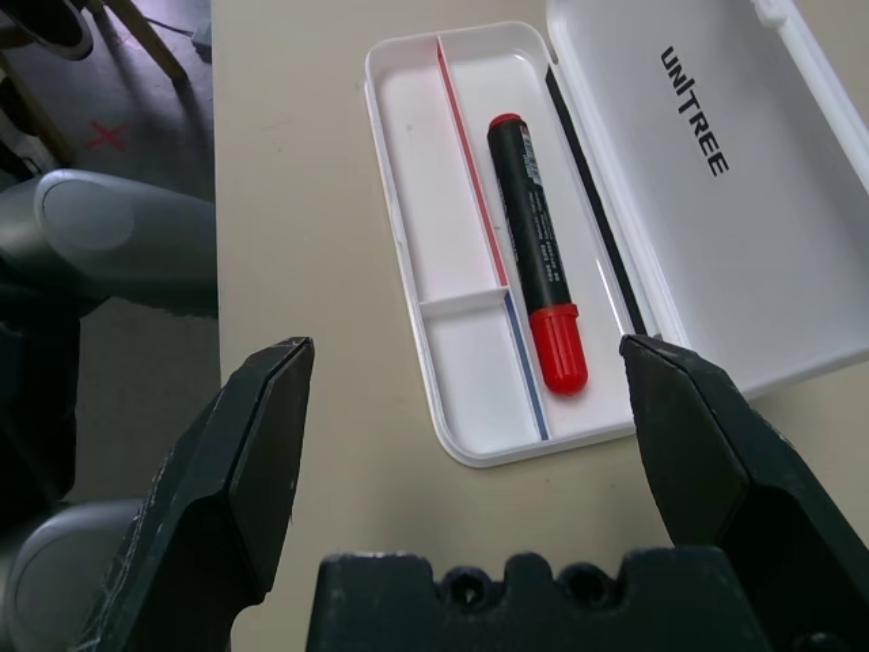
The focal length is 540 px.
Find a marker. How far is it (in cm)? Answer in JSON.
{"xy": [553, 313], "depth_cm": 20.3}
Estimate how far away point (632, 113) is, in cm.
21.2
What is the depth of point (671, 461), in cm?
9.7
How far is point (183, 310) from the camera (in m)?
0.453
